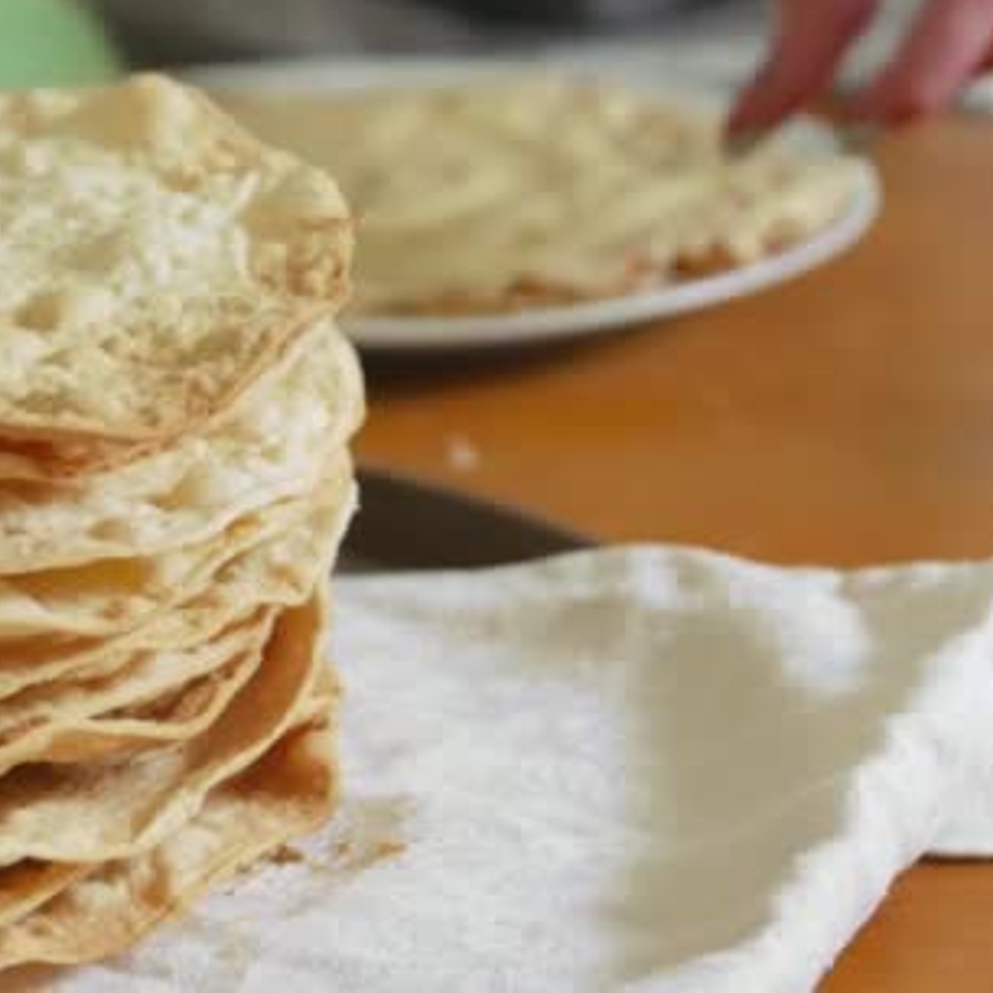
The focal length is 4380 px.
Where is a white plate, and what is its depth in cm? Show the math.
Location: (581, 310)
Edge pixels: (183, 76), (822, 265)
Apparent size = sqrt((822 - 183)^2 + (265 - 76)^2) = 666 px
True size: about 24.0 cm
Depth = focal length * true size / apparent size = 4380 * 24.0 / 666 = 157.8 cm
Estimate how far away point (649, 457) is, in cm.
151.8
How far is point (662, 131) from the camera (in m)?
1.80
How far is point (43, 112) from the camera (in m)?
1.32
